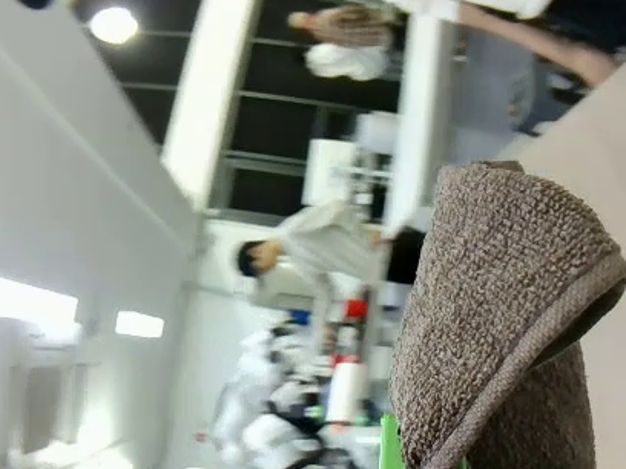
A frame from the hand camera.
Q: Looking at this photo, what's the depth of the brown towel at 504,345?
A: About 112 mm.
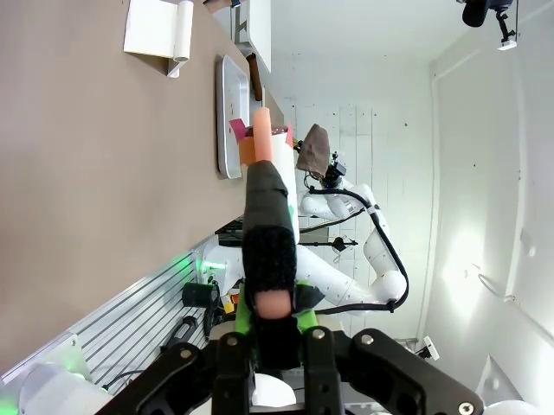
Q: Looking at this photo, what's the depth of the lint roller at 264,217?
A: About 112 mm.
